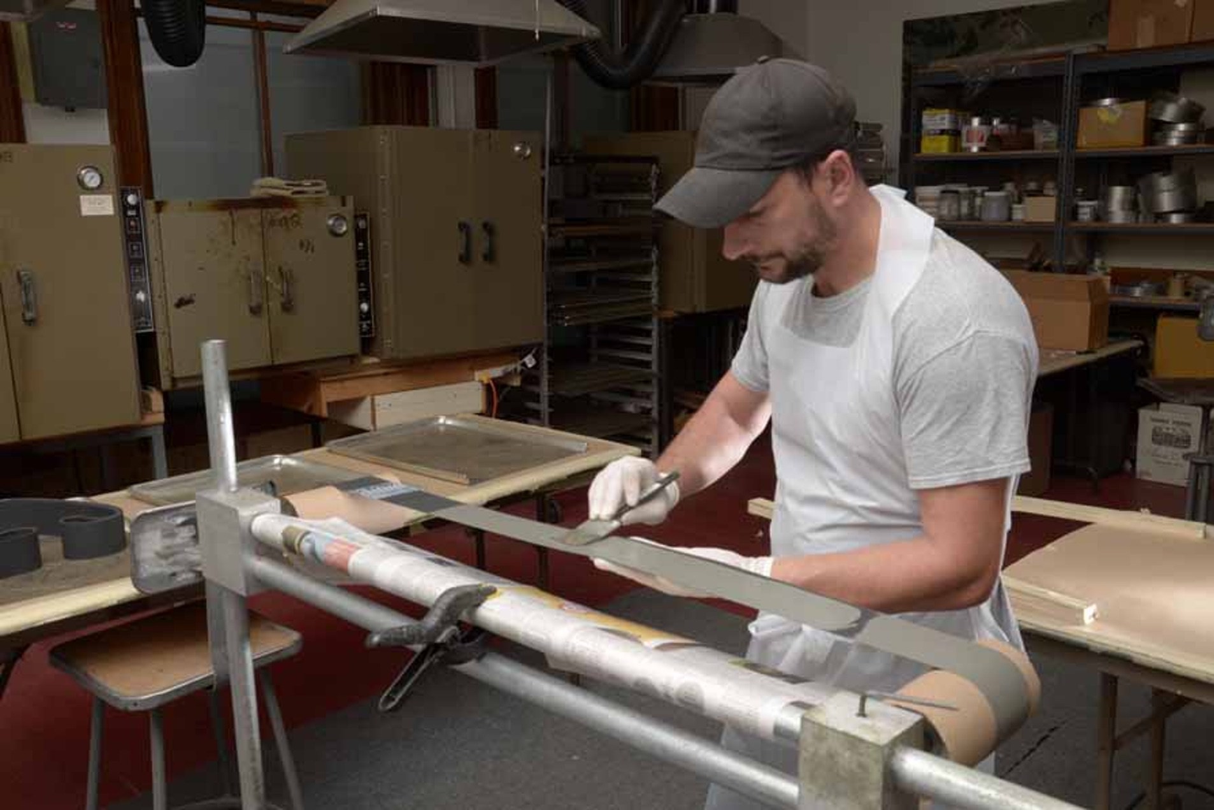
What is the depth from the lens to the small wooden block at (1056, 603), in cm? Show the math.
Edge pixels: (1003, 585), (1097, 616)
Actual span across the line of sight ≈ 17.8 cm
Apparent span = sqrt((1097 - 1003)^2 + (616 - 585)^2) = 99 px
Focal length ≈ 1040 px
Depth = focal length * actual span / apparent span = 1040 * 17.8 / 99 = 187.0 cm
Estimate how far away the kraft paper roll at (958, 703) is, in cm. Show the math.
Edge pixels: (935, 745), (1028, 656)
Actual span across the line of sight ≈ 7.9 cm
Apparent span = sqrt((1028 - 935)^2 + (745 - 656)^2) = 129 px
Depth = focal length * actual span / apparent span = 1040 * 7.9 / 129 = 63.7 cm
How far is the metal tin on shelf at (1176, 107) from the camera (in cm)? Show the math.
Edge pixels: (1149, 106), (1205, 110)
Actual span across the line of sight ≈ 26.5 cm
Apparent span = sqrt((1205 - 1149)^2 + (110 - 106)^2) = 56 px
Depth = focal length * actual span / apparent span = 1040 * 26.5 / 56 = 492.1 cm
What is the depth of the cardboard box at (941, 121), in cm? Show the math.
Edge pixels: (920, 120), (961, 120)
Actual span across the line of sight ≈ 22.4 cm
Apparent span = 961 - 920 = 41 px
Depth = focal length * actual span / apparent span = 1040 * 22.4 / 41 = 568.2 cm
